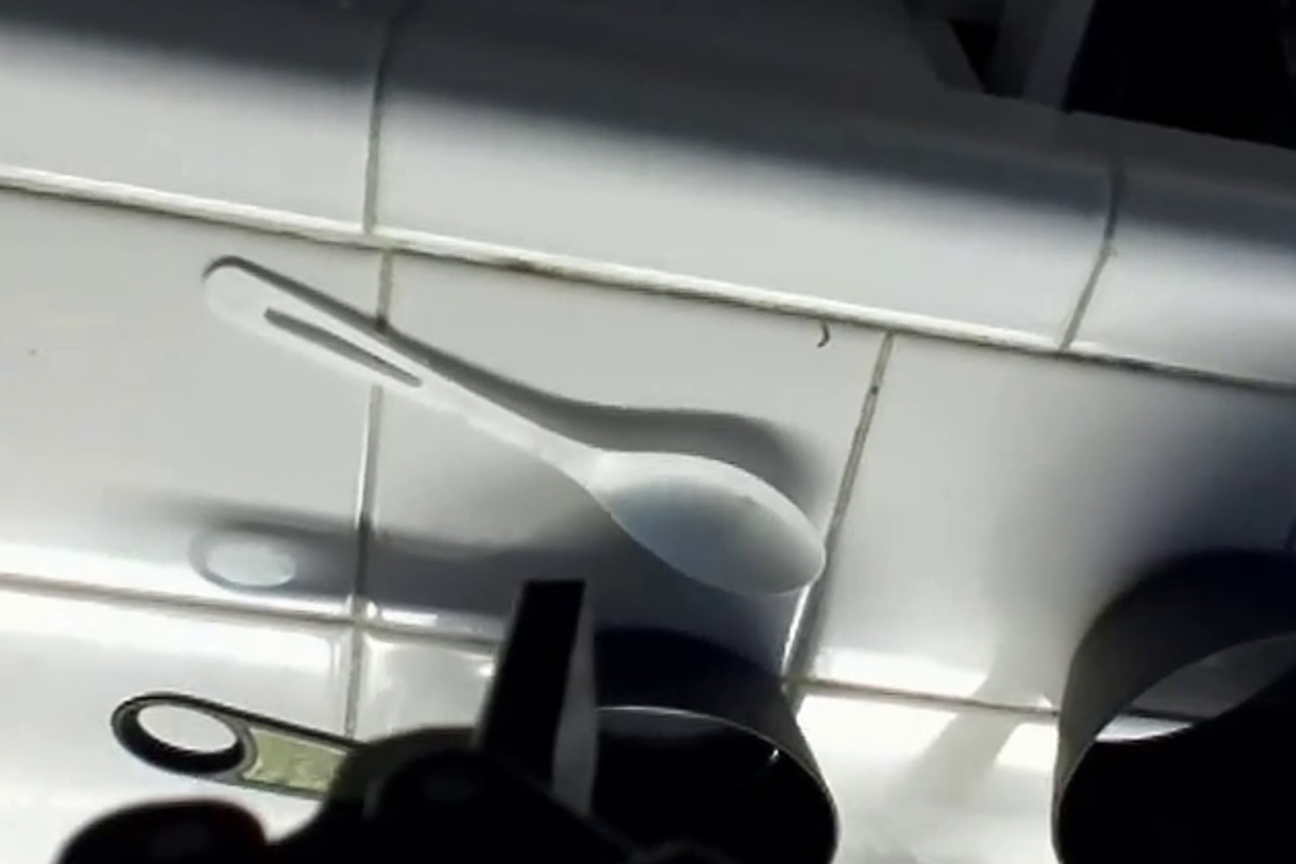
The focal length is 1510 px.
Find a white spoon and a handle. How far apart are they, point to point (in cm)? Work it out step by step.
White spoon: at (704, 514), depth: about 35.6 cm
Handle: at (273, 755), depth: about 35.4 cm
Difference in the image plane: about 11.5 cm
Depth difference = 35.6 - 35.4 = 0.2 cm
Distance = sqrt(difference in the image plane^2 + depth difference^2) = sqrt(11.5^2 + 0.2^2) = 11.5 cm
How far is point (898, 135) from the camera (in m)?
0.32
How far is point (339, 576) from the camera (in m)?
0.37
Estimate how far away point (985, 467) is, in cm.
35.9
